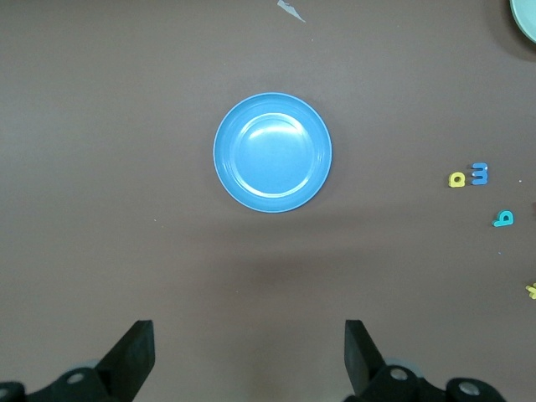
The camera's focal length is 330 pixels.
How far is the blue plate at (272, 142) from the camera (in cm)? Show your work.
Real span: about 19.7 cm
Edge pixels: (272, 93), (272, 212)
Span in pixels = 212 - 93 = 119 px
Distance = focal length * real span / span in pixels = 330 * 19.7 / 119 = 54.6 cm
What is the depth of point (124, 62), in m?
0.553
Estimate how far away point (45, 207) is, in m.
0.607
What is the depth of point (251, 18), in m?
0.529
